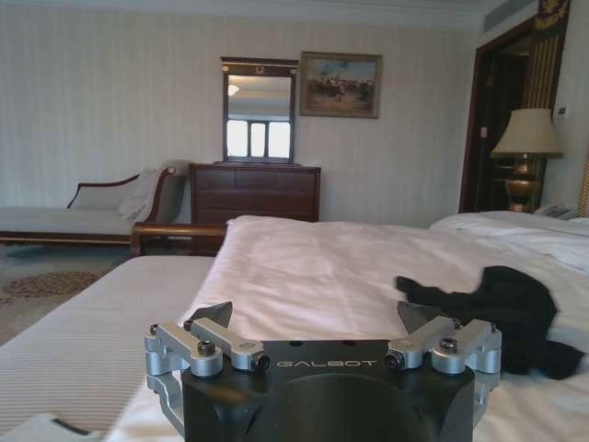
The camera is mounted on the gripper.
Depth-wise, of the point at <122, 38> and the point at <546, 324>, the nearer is the point at <546, 324>.
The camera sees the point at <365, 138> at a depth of 12 feet.
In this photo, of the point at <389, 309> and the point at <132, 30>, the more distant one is the point at <132, 30>.
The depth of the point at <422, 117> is 12 feet.
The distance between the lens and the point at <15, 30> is 11 feet.
